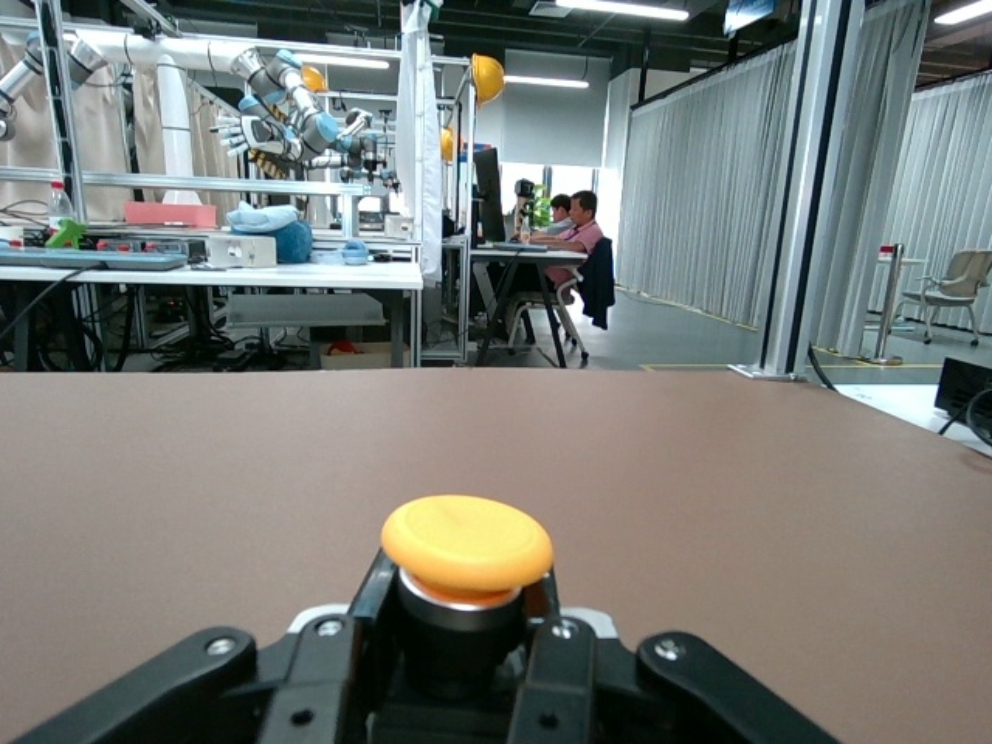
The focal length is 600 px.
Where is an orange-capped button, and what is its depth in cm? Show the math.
Pixel: (470, 549)
Edges: (384, 542), (552, 553)
Apparent span = √((552 - 384)² + (553 - 542)²) = 168 px
True span ≈ 3.7 cm
Depth = focal length · true span / apparent span = 600 · 3.7 / 168 = 13.2 cm
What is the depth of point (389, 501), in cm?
32.7
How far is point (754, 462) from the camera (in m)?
0.406
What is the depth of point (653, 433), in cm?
45.2
